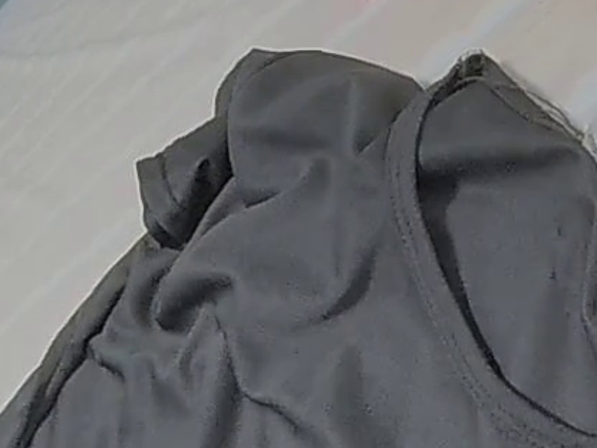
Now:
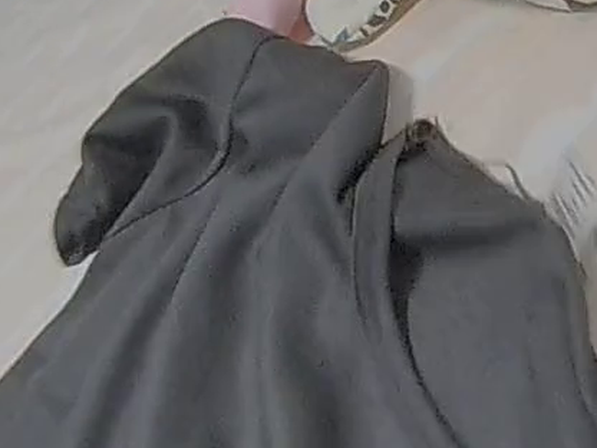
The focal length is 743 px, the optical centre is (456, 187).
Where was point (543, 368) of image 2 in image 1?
[562, 278]
